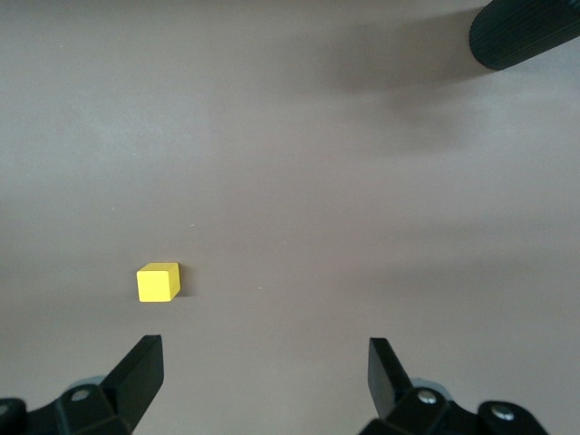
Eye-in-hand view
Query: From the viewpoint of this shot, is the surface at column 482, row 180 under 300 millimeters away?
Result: no
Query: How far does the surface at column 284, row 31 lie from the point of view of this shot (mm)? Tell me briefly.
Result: Roughly 522 millimeters from the viewpoint.
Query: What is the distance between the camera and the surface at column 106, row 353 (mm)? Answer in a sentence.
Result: I'd say 607 millimeters.
